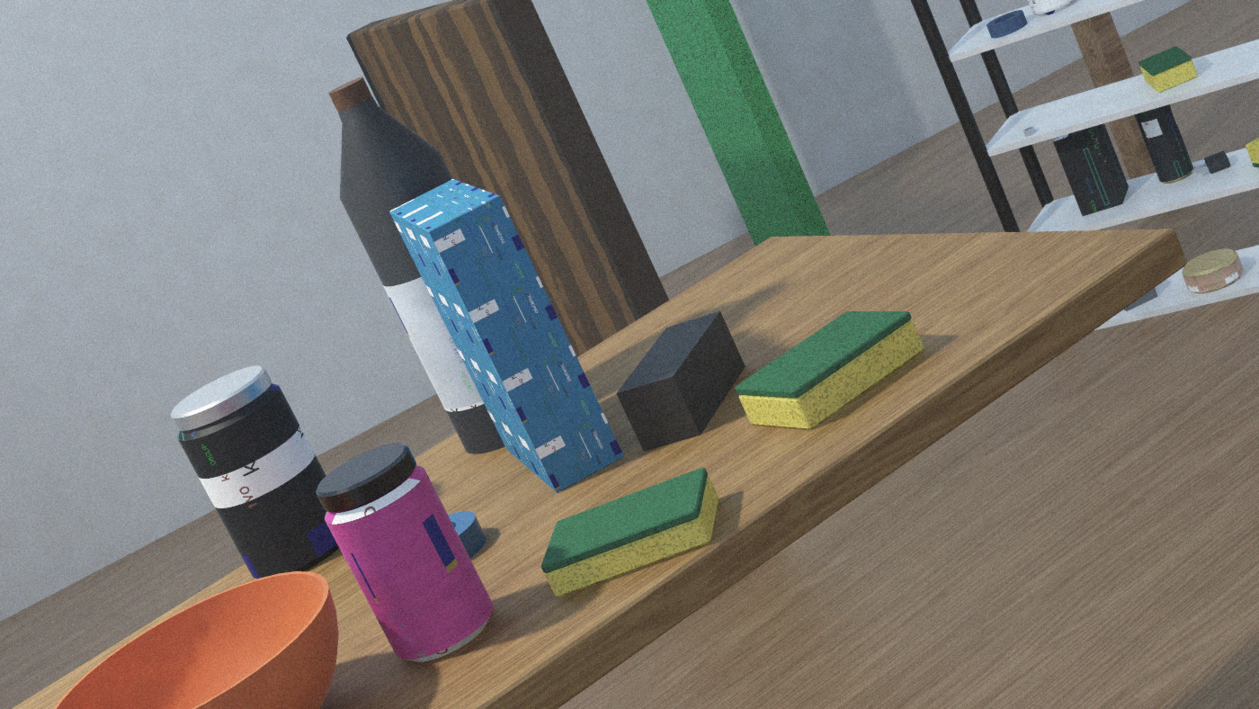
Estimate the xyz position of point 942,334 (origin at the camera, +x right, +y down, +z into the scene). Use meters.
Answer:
(0.222, -0.014, 1.467)

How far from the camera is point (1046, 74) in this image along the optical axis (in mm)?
4765

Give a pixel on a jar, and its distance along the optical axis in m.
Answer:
(257, 471), 1.572 m

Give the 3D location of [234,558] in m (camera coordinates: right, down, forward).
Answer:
(-0.767, 0.395, 4.024)

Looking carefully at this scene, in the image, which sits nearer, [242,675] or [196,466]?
[242,675]

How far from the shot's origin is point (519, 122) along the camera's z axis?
2.843 metres

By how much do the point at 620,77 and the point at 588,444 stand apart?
3.062m

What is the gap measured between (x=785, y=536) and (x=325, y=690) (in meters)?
0.303

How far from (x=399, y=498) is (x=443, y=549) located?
46 millimetres

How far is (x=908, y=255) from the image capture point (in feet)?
5.499

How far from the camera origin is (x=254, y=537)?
62.56 inches

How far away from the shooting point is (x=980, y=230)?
3886mm

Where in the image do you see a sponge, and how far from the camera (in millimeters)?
(829, 369), 1409 millimeters

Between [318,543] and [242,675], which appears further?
[318,543]

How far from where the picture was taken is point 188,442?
157.4cm

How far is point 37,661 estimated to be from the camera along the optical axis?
155.79 inches

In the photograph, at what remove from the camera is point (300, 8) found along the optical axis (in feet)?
14.091

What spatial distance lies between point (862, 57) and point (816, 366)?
3.312m

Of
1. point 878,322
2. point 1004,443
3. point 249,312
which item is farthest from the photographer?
point 249,312
